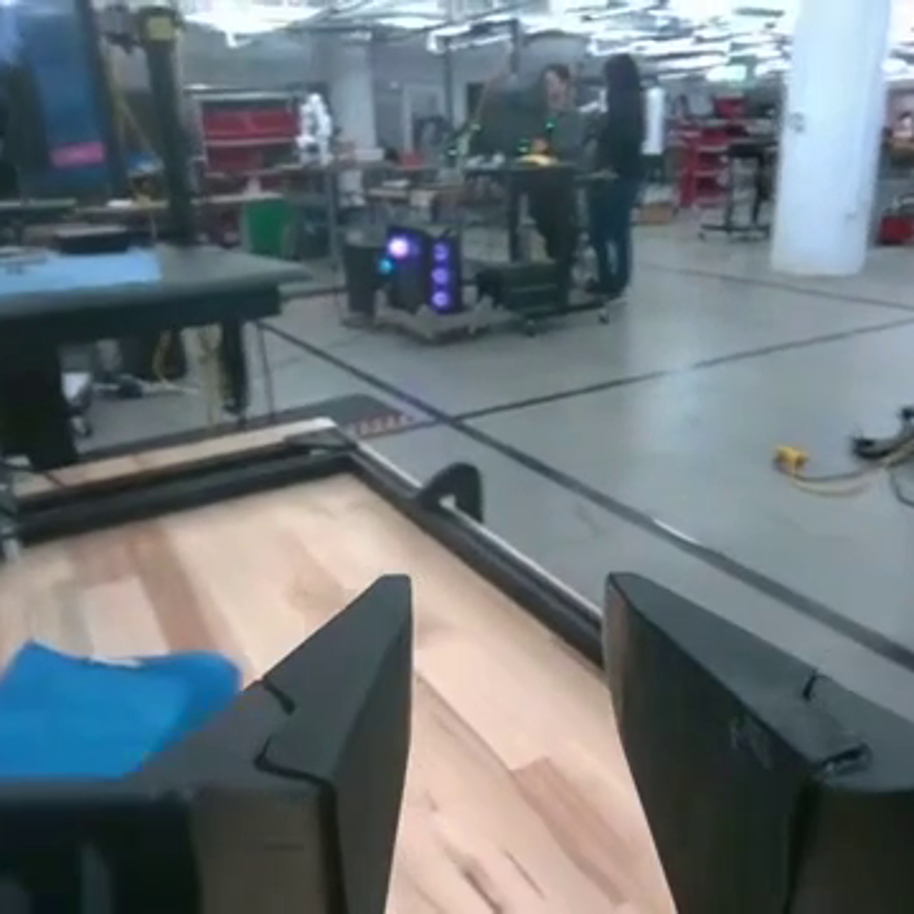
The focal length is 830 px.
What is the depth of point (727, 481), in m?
3.047
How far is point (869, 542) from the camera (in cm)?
257.9
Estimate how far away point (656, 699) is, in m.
0.087
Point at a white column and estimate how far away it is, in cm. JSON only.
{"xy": [846, 128], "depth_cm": 543.4}
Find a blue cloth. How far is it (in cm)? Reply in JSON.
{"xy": [74, 714], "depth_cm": 46.7}
